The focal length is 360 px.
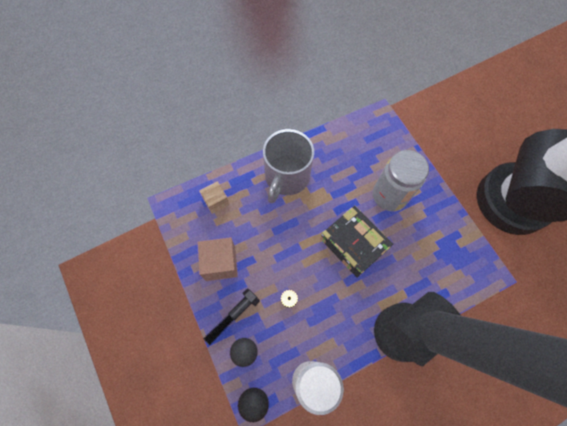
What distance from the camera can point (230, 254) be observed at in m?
0.535

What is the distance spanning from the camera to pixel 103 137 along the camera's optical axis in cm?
165.9

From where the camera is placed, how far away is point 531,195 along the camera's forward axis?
51.5 centimetres

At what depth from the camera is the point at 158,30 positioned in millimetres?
1902

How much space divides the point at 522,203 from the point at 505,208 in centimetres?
4.8

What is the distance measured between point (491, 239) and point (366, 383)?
31.7 cm

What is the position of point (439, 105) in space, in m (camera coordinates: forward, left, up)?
(0.703, -0.303, 0.208)

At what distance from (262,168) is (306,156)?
0.083 m

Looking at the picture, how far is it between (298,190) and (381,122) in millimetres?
217

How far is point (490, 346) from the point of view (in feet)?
1.019

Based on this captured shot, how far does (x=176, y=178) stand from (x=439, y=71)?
4.533 feet

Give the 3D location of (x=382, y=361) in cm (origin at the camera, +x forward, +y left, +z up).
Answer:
(53.0, -14.7, -22.0)

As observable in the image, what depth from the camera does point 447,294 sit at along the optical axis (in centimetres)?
56.6

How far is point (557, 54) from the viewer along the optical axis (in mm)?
753

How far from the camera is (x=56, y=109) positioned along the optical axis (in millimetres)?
1713

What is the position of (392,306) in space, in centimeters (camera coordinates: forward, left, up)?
(52.6, -16.0, -13.7)

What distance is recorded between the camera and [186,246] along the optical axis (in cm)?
59.1

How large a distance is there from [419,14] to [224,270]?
6.622ft
